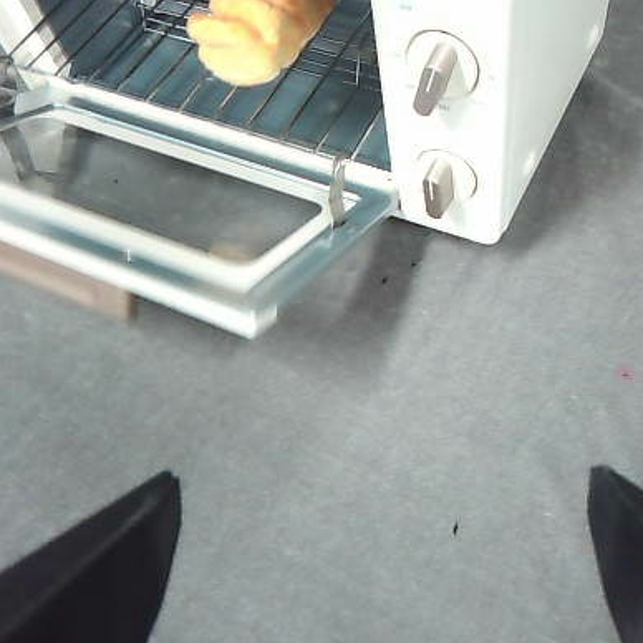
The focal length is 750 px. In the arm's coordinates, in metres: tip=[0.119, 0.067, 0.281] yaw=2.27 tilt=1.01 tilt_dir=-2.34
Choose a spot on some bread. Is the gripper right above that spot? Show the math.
Bread: pixel (275, 2)
Where the gripper would land: below the picture
Error right in the picture ~ -0.077 m
Error up in the picture ~ 0.331 m
Picture right, in the arm's axes = (cos(yaw), sin(yaw)) = (cos(2.27), sin(2.27)) = (-0.644, 0.765)
Picture up, in the arm's axes = (-sin(yaw), cos(yaw)) = (-0.765, -0.644)
Move = error right * picture right + error up * picture up = -0.077 * (-0.644, 0.765) + 0.331 * (-0.765, -0.644) = (-0.204, -0.272) m
Target = tip + move = (0.119, 0.067) + (-0.204, -0.272) = (-0.085, -0.205) m
Length of the move = sqrt((-0.204)**2 + (-0.272)**2) = 0.340 m
Lined up (within 0.02 m)? 0.340 >= 0.02, so no
